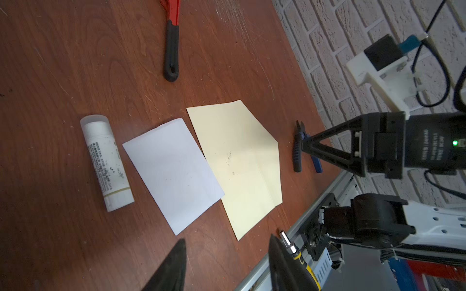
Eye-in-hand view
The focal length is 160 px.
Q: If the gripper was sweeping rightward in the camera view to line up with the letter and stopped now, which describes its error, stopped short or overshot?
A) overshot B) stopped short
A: A
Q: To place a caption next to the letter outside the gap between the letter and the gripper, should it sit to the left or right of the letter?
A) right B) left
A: B
